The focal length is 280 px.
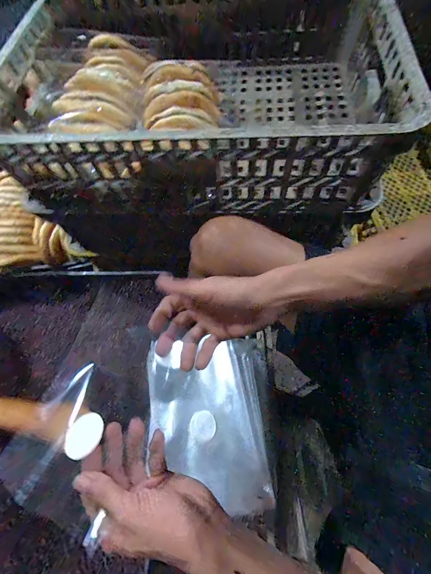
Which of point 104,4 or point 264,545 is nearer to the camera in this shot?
point 264,545

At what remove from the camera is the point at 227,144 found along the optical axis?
36.3 centimetres

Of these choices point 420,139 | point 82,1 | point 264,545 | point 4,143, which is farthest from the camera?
point 82,1

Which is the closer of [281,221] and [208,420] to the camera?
[208,420]

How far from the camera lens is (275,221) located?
0.470 meters

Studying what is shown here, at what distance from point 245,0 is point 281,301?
1.980 feet

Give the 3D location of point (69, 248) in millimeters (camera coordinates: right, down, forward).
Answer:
(-311, -81, 615)

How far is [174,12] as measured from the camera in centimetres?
57.8

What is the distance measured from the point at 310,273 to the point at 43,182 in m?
0.418

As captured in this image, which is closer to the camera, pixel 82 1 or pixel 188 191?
pixel 188 191

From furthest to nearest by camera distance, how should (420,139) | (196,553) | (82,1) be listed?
(82,1), (420,139), (196,553)

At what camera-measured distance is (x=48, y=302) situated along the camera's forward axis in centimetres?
54.2

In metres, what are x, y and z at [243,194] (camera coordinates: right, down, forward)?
(0.044, -0.139, 0.433)

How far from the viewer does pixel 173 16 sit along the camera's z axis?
0.586 m

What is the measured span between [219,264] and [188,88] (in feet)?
0.991

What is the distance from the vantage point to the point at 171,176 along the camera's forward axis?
16.48 inches

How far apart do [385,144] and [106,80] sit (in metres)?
0.480

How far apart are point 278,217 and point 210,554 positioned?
42.0 cm

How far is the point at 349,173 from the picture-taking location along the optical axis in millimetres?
377

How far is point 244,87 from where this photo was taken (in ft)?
1.955

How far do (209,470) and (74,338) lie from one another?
312mm

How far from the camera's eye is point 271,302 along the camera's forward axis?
0.303 m

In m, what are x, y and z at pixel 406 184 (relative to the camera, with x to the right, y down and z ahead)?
(0.252, -0.134, 0.370)
